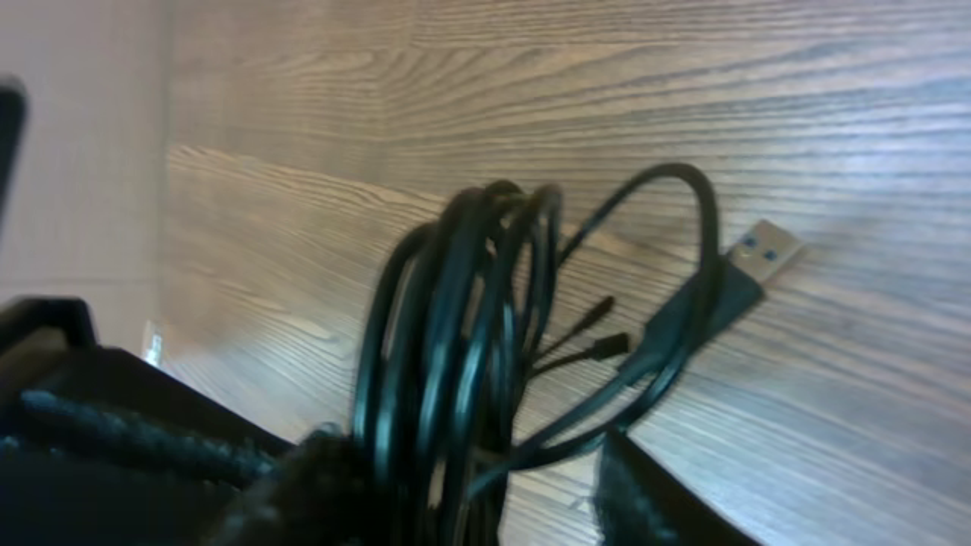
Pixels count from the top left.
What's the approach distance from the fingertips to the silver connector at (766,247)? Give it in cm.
18.2 cm

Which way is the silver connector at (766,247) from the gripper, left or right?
Right

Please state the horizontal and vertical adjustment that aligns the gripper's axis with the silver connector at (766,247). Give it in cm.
Right: 15.7 cm and down: 3.0 cm

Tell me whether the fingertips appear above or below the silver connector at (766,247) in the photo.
Below

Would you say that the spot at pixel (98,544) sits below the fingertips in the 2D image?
Yes

